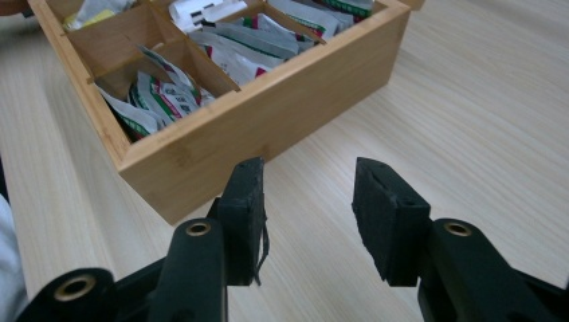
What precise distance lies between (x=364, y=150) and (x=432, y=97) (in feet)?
0.305

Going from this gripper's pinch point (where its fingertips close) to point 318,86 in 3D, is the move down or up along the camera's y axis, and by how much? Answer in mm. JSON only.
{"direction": "up", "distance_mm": 60}

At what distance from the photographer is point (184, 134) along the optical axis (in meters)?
0.160

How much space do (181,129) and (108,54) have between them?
0.485 ft

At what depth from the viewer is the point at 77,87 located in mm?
185

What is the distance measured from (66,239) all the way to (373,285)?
21.5 cm

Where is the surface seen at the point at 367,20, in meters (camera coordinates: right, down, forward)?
(0.060, -0.101, 0.211)

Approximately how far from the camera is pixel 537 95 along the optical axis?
0.263m

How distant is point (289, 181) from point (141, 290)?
16.6 cm

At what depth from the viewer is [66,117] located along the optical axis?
276 mm

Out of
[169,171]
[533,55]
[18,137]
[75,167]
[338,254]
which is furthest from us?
[533,55]

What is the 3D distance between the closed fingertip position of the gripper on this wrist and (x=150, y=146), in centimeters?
9.2

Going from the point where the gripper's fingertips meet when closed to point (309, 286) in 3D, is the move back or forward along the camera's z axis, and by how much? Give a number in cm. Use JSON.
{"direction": "forward", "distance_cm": 7.0}

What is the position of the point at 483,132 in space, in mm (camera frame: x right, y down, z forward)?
(168, -24, 244)

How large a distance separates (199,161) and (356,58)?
13.6 centimetres

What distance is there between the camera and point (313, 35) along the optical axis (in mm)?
199

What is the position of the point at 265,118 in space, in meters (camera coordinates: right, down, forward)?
(-0.013, -0.028, 0.195)

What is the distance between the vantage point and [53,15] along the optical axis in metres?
0.239

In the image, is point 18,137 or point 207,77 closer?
point 207,77

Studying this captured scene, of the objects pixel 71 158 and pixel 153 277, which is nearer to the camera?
pixel 153 277

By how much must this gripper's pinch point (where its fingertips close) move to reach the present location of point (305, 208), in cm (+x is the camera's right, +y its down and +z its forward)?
(0.7, 2.8, 10.0)

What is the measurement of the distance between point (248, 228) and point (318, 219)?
5.53 inches

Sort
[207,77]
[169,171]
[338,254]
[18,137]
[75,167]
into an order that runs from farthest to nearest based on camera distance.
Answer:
1. [18,137]
2. [75,167]
3. [207,77]
4. [338,254]
5. [169,171]

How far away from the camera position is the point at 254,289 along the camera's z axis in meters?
0.183

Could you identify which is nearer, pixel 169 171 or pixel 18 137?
pixel 169 171

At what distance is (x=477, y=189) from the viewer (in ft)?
0.703

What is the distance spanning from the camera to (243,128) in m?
0.188
